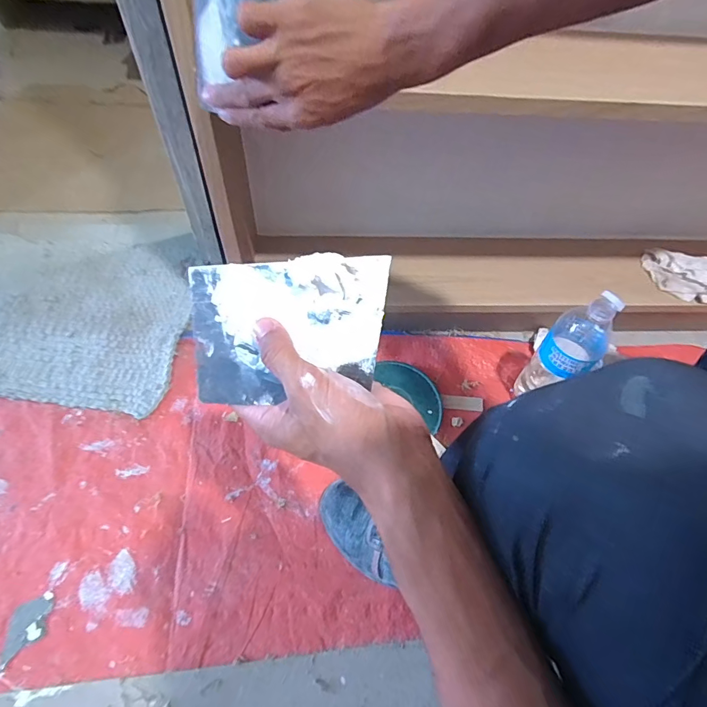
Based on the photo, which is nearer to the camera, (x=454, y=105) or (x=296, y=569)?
(x=454, y=105)

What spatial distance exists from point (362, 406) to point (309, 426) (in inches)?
1.25

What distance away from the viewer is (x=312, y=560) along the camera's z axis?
0.600 m

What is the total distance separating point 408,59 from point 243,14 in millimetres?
120

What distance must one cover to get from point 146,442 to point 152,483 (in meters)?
0.069

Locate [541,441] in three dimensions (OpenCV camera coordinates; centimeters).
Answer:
(8.5, 4.0, 19.2)

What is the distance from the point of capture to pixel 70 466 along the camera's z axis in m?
0.649

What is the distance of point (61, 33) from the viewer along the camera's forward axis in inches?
54.53

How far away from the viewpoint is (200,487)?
2.099ft

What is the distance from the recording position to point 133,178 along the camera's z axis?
100.0 cm

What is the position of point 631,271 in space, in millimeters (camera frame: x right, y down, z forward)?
(514, -152, 789)

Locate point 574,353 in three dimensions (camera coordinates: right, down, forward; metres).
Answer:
(0.364, 0.000, 0.703)

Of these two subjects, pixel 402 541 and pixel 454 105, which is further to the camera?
pixel 454 105

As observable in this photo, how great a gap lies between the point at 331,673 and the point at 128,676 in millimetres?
247

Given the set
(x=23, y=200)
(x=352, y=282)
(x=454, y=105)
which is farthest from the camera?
(x=23, y=200)

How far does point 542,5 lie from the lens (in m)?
0.255

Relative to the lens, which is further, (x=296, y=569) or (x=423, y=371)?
(x=423, y=371)

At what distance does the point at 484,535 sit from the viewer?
237mm

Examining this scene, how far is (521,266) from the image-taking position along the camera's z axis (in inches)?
30.42

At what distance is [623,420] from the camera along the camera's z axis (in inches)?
7.12

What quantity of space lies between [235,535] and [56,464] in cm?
30.1

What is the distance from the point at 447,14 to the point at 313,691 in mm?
685

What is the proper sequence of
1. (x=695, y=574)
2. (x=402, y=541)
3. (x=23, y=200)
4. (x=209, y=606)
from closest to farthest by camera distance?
(x=695, y=574)
(x=402, y=541)
(x=209, y=606)
(x=23, y=200)
